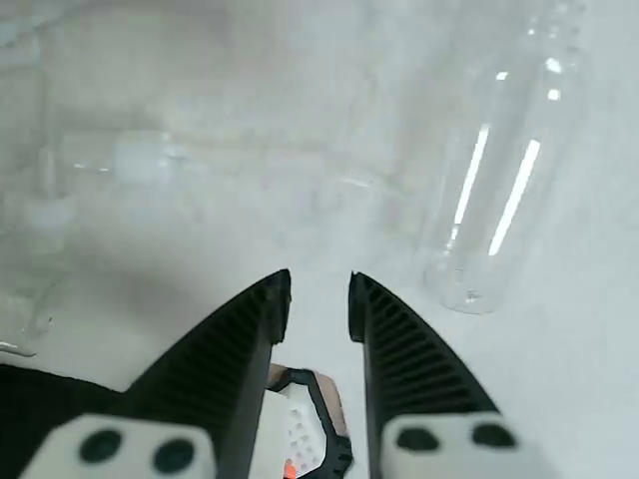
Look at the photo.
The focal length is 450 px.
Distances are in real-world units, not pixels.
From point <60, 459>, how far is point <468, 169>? ~16.9 cm
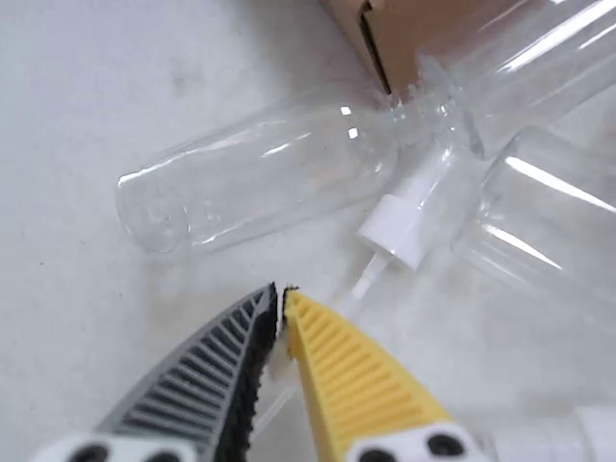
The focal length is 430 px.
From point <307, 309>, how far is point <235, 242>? ~5.5 cm
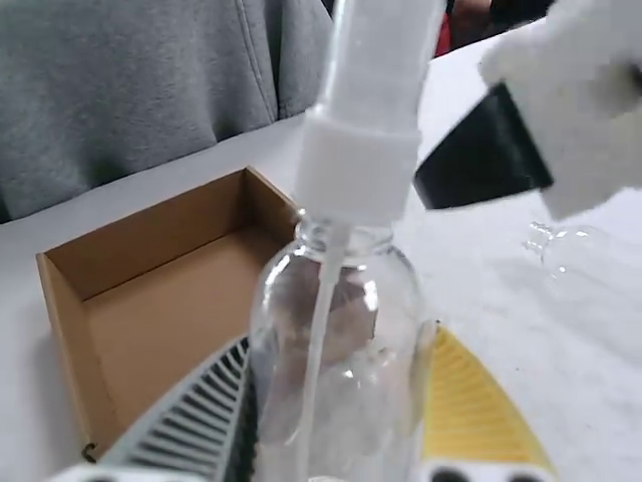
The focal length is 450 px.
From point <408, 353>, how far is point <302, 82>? ~49.7 cm
